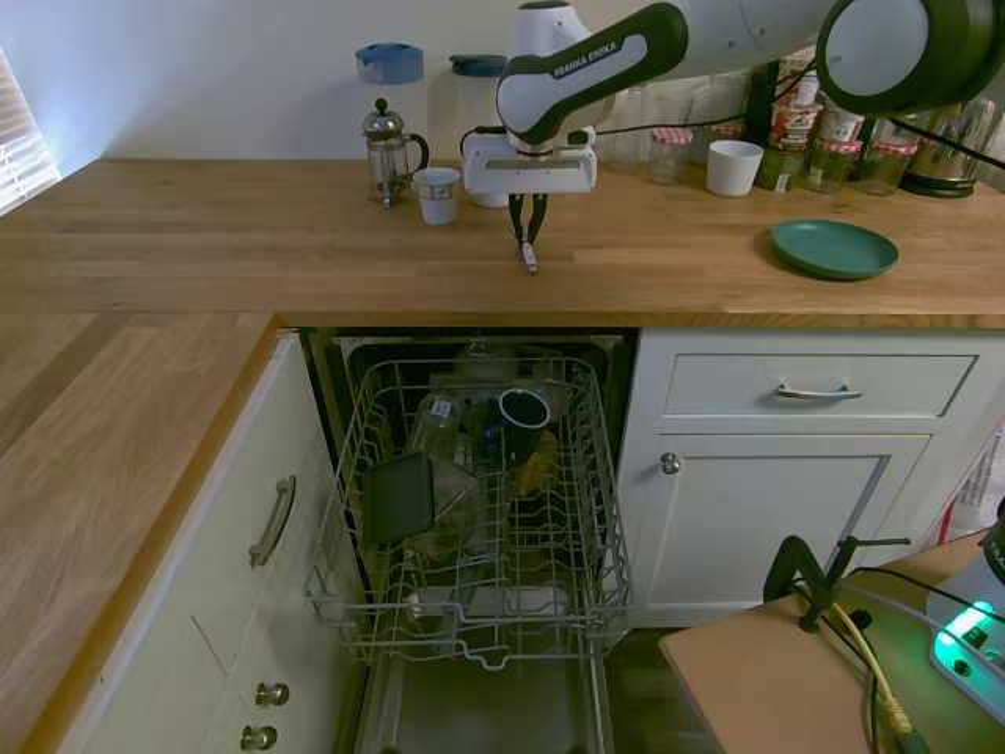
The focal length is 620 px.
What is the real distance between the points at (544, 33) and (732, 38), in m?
0.279
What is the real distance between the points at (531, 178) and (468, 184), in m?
0.094
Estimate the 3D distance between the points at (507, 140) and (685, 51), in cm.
33.7
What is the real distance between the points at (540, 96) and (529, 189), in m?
0.243
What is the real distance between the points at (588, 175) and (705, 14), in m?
0.364
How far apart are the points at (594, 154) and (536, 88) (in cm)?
22.9
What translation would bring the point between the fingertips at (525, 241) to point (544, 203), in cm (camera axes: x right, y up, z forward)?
2.7, 4.7, -5.5
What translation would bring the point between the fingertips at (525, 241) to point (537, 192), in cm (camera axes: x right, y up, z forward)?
1.7, 6.0, -6.9
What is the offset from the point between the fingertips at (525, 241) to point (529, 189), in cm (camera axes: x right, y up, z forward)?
0.4, 6.1, -8.1
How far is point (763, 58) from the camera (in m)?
0.595
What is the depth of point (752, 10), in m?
0.555
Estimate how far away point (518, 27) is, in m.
0.788
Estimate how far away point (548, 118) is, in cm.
71.3
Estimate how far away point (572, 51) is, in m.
0.659
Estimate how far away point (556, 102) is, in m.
0.696
